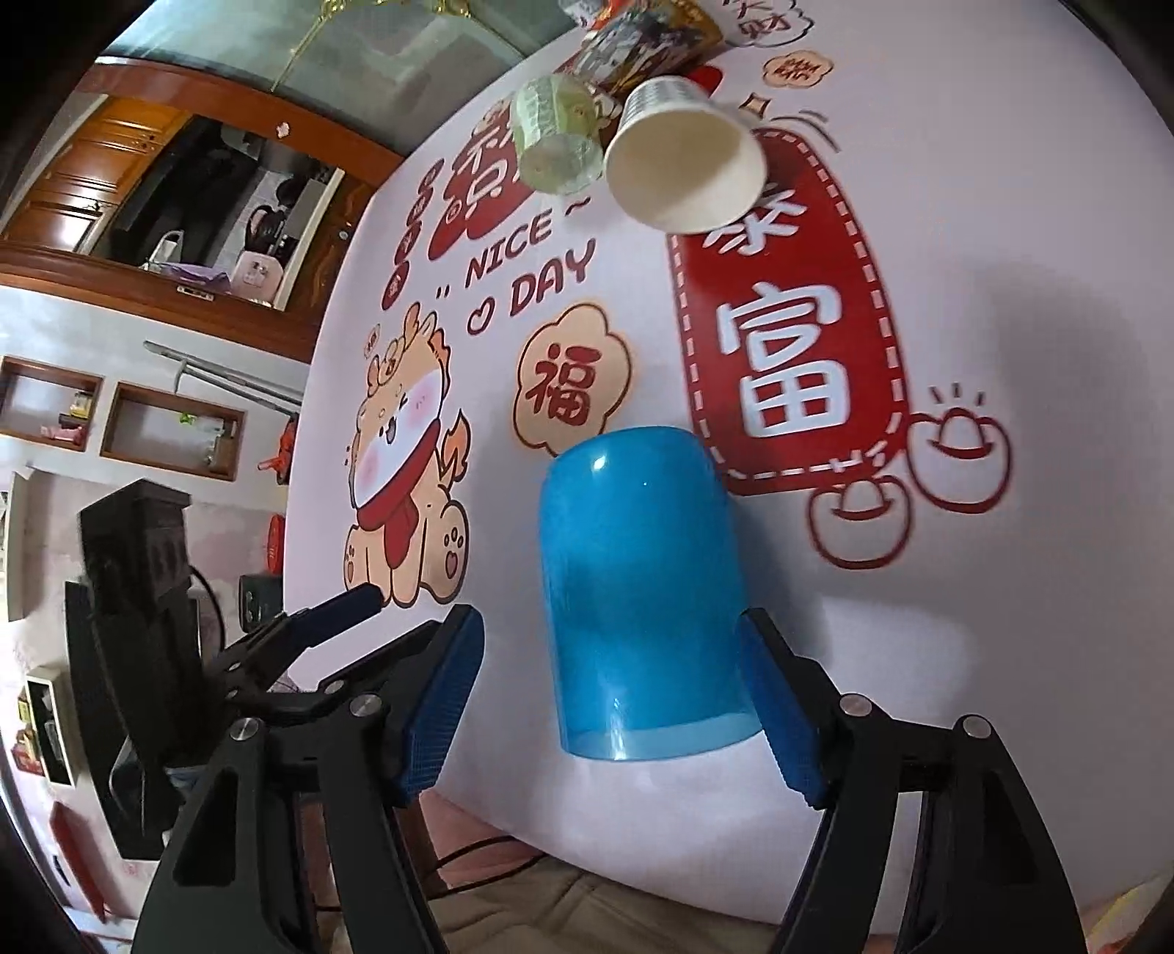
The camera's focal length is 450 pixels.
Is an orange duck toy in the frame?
Nope
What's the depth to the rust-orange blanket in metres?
Not visible
How far does the camera sit from the blue plastic cup in metres?
0.123
